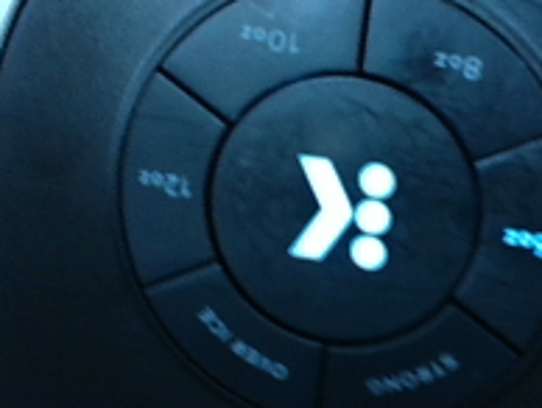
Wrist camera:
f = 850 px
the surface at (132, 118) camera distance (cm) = 12.6
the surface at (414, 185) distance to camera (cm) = 11.9
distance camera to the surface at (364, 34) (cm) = 11.6
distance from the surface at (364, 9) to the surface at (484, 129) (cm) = 2.3
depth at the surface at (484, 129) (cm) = 11.5
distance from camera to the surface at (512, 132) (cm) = 11.4
